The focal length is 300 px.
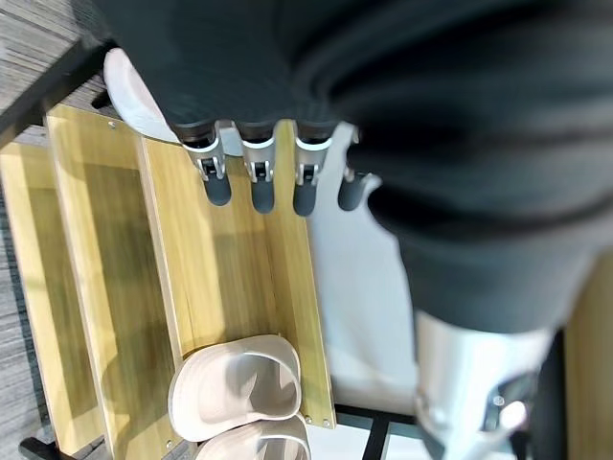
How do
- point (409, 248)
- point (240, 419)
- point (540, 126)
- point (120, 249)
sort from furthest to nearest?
point (120, 249), point (240, 419), point (409, 248), point (540, 126)

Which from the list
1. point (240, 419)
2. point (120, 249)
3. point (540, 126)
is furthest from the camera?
point (120, 249)

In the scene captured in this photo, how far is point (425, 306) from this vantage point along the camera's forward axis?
75 mm

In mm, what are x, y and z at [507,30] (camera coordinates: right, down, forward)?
(26, -30, 40)

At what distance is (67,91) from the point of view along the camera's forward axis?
356 millimetres

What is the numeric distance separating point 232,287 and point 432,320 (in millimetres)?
415

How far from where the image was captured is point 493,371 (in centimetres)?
7.2

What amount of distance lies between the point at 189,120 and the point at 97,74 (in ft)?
1.171

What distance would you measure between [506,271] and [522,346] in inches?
0.87

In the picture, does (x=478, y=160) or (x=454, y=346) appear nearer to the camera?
(x=478, y=160)

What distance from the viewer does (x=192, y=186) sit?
1.321 ft

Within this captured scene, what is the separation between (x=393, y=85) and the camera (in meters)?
0.052

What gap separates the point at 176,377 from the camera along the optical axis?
0.332 meters

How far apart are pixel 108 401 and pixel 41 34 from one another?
2.520 feet

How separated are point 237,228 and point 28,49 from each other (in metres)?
0.622

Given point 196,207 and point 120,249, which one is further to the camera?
point 120,249

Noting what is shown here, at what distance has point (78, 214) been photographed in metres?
0.429

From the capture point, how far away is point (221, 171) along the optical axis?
0.506 ft

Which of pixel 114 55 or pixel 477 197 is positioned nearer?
pixel 477 197

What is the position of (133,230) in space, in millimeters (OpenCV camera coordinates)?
(-300, -33, 500)

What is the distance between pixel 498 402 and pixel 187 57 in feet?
0.364

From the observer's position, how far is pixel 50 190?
551 mm

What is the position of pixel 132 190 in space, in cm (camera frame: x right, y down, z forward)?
(-30.3, -10.0, 50.1)
